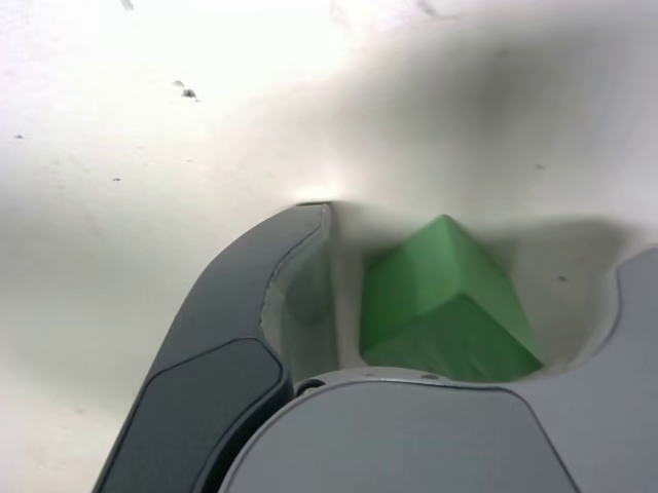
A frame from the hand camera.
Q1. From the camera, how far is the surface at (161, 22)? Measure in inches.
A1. 4.4 inches

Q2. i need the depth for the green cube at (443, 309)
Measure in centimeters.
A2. 11.0 centimeters

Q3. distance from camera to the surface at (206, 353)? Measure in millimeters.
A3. 74 millimeters

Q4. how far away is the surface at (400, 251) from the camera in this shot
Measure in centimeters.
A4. 14.1 centimeters

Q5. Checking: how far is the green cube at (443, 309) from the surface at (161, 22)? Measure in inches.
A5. 4.4 inches

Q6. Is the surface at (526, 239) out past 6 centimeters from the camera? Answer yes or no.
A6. yes

